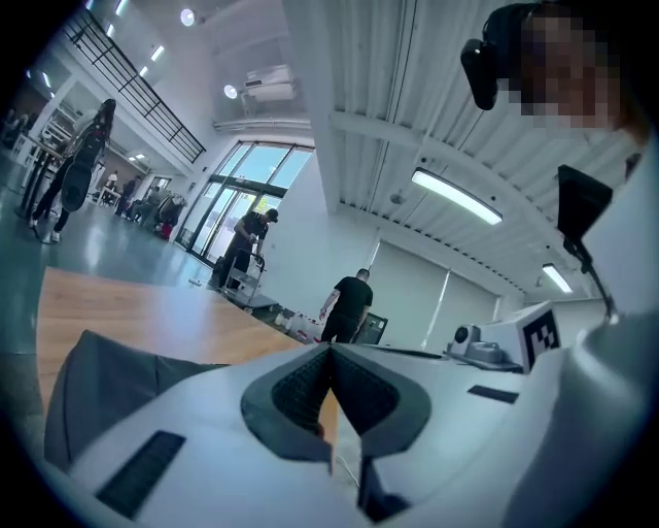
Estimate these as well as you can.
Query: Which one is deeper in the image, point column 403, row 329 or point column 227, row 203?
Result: Point column 227, row 203.
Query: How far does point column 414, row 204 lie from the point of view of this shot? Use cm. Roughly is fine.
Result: 224 centimeters.
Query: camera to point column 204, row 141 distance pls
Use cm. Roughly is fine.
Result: 385 centimeters.
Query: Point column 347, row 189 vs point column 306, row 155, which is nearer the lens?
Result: Point column 347, row 189.
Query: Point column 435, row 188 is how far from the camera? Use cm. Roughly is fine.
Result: 136 centimeters.
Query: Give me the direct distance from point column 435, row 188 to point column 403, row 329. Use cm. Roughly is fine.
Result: 255 centimeters.
